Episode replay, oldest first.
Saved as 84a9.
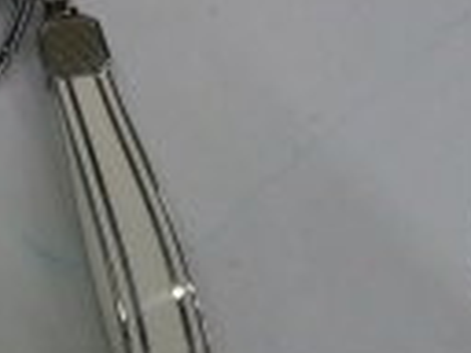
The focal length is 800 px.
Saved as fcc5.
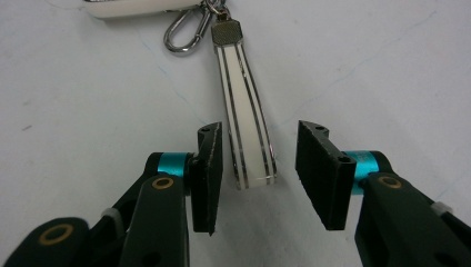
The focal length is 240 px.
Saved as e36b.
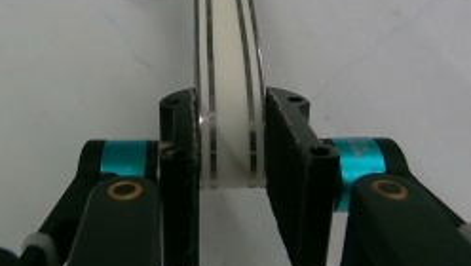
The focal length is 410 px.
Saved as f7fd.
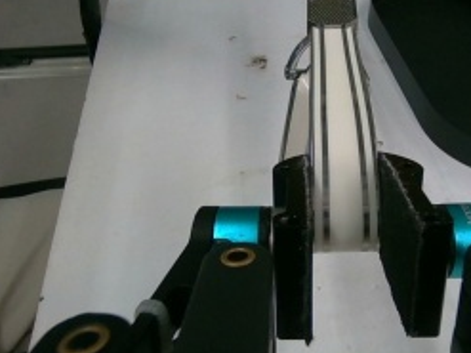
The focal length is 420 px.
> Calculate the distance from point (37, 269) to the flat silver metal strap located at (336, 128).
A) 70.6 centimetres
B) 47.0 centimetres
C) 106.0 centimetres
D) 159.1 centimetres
B
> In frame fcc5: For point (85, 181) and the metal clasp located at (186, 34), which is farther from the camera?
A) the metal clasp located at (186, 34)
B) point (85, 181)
A
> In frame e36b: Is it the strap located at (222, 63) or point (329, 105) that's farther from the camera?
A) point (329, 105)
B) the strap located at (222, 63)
A
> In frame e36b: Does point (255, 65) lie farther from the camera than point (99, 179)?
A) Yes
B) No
A
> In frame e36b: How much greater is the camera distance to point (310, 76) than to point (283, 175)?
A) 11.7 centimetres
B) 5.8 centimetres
B
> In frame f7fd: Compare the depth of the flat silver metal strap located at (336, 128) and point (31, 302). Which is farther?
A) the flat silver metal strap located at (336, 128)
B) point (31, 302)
B
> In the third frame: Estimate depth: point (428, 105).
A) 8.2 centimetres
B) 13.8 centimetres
B
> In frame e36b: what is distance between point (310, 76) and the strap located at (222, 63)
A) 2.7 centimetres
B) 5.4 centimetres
B
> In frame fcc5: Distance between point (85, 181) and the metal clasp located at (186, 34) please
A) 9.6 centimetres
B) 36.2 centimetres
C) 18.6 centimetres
A
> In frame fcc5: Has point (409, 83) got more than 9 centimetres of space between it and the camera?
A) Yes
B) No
A
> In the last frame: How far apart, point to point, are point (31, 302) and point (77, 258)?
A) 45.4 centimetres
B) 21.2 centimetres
B
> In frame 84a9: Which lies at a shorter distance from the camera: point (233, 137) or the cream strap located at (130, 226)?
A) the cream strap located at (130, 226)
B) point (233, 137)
A
